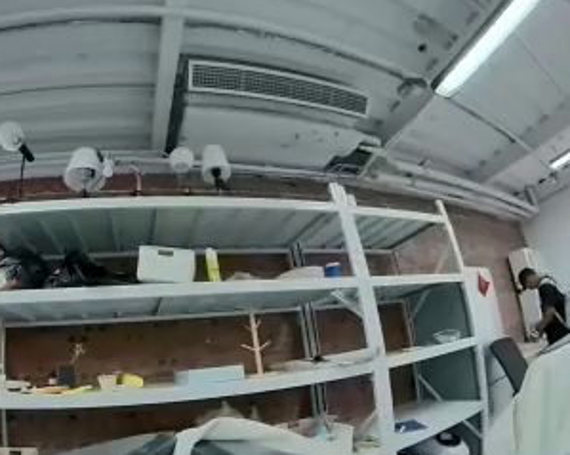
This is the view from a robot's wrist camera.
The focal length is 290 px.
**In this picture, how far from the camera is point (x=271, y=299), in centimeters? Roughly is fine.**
150

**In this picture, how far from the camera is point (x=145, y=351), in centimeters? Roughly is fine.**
141

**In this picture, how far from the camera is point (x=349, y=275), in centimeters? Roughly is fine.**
235

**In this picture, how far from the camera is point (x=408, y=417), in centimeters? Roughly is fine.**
163

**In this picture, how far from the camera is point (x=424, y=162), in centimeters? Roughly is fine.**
282

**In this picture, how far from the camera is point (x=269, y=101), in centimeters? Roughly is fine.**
187

